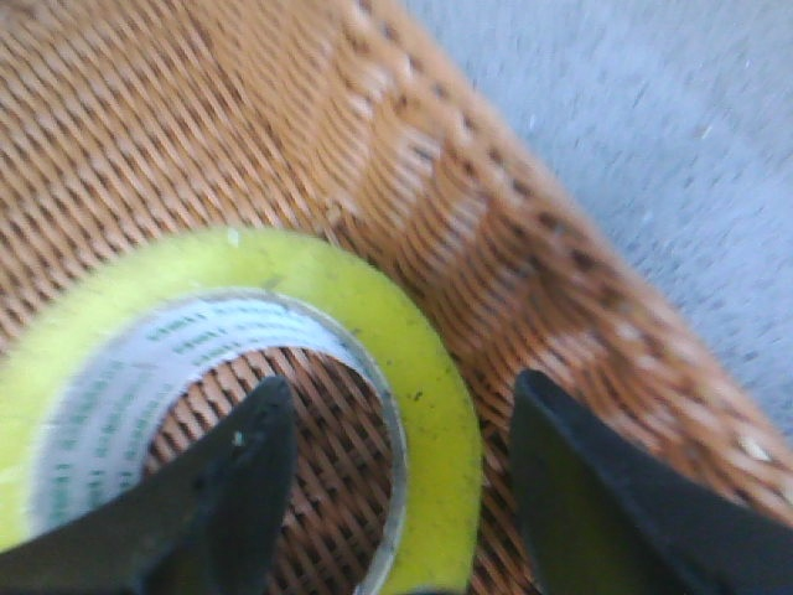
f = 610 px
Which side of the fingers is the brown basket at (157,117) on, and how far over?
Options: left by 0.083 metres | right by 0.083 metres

left by 0.083 metres

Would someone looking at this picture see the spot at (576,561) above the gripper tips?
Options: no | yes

no

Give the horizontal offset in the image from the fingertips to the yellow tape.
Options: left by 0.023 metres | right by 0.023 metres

left by 0.023 metres

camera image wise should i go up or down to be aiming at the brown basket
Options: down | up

up

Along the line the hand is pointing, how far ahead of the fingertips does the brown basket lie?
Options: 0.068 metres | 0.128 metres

0.128 metres

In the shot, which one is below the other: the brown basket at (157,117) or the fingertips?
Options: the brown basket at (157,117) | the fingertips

the fingertips

